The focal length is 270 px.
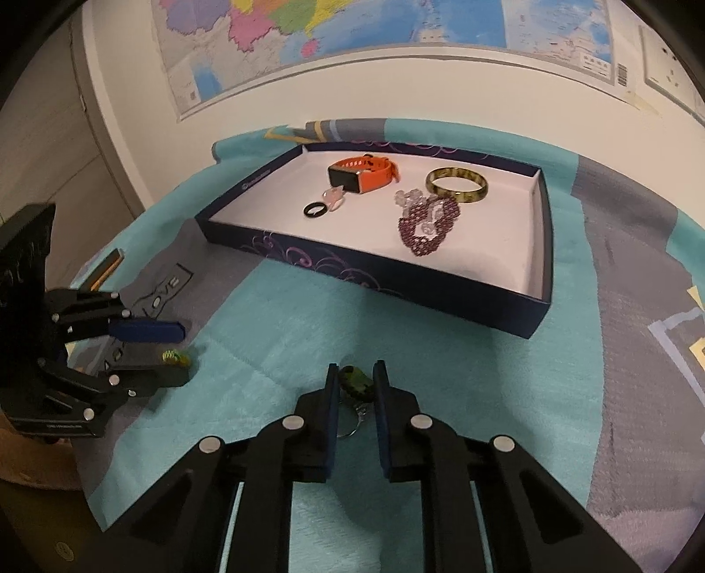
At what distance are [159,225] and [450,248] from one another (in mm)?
397

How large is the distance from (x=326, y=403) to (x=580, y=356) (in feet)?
0.461

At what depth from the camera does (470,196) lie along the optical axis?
208 millimetres

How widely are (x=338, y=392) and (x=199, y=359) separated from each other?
0.108 metres

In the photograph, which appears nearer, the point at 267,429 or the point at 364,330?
the point at 267,429

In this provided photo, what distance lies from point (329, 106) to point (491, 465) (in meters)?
0.454

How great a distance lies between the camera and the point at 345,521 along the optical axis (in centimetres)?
8.8

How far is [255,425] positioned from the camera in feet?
0.403

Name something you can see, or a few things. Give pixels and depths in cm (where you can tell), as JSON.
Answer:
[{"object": "jewelry tray", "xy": [375, 273], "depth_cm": 15.4}, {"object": "green ring", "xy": [357, 383]}, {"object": "teal blanket", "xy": [440, 352], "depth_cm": 13.4}, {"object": "wall map", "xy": [396, 26]}]

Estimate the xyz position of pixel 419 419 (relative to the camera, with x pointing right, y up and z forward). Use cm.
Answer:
(2.1, -3.7, 7.9)

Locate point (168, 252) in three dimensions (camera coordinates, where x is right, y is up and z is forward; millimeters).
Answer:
(-215, 61, 255)

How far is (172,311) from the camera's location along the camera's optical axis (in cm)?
19.0

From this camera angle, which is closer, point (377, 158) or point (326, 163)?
point (377, 158)

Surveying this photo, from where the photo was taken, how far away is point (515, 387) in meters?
0.113

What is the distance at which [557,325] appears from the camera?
0.419 feet

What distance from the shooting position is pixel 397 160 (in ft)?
0.880

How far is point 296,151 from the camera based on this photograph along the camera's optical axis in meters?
0.313

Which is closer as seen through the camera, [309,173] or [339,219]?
[339,219]
